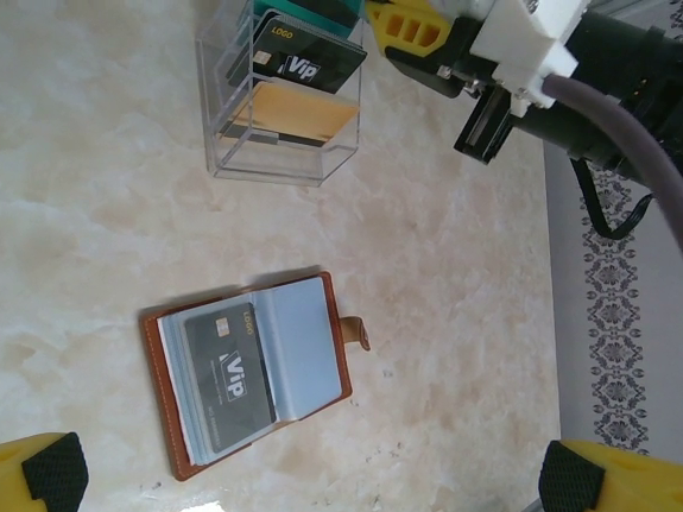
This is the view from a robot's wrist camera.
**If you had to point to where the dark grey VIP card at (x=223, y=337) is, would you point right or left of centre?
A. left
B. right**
A

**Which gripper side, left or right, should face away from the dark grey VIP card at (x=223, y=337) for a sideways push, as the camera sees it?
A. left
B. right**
B

